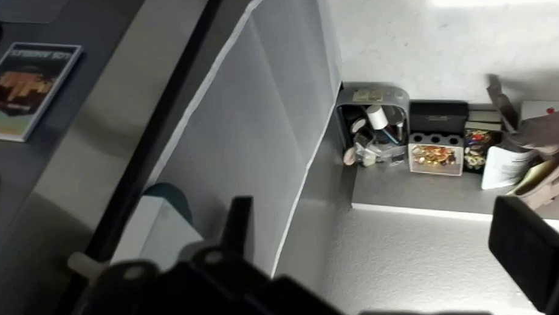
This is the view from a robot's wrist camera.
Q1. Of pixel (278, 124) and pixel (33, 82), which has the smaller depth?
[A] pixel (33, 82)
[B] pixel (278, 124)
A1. A

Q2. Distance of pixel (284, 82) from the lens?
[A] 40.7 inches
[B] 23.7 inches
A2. B

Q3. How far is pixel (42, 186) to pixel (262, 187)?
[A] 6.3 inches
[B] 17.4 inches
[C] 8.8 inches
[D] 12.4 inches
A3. D

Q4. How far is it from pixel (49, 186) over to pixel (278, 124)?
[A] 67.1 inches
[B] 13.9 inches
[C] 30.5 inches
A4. B

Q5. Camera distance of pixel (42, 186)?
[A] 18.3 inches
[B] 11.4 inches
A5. B

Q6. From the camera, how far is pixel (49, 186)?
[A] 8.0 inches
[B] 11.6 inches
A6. B

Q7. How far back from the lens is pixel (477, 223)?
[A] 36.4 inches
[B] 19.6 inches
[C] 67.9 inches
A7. A

